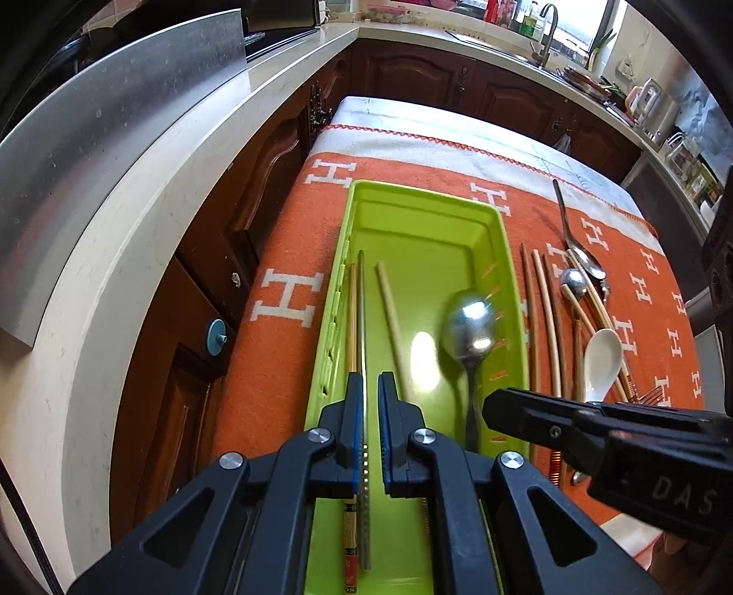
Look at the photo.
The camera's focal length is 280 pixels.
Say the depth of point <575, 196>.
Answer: 0.310 metres.
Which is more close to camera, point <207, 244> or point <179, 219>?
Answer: Point <179, 219>.
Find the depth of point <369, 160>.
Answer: 0.279 metres.
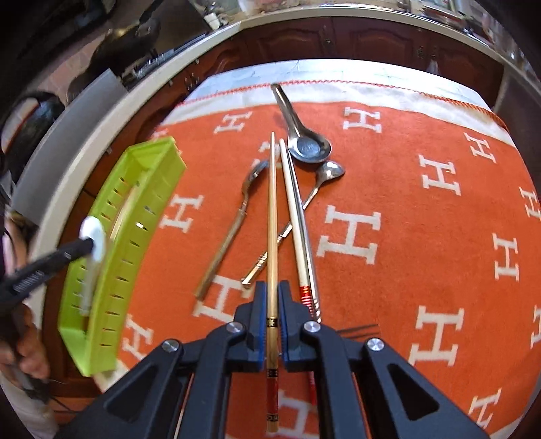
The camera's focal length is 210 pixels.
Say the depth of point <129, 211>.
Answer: 0.171 metres.
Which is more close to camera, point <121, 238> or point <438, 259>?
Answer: Point <438, 259>.
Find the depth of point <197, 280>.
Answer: 0.172 metres.
